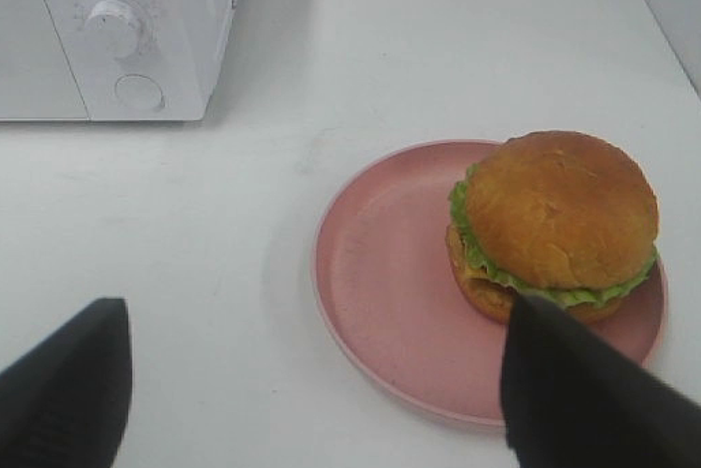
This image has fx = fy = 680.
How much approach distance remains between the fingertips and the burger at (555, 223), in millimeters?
211
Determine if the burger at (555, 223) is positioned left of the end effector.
No.
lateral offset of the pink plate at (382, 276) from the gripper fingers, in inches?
2.0 to the right
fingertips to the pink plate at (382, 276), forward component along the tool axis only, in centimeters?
28.2
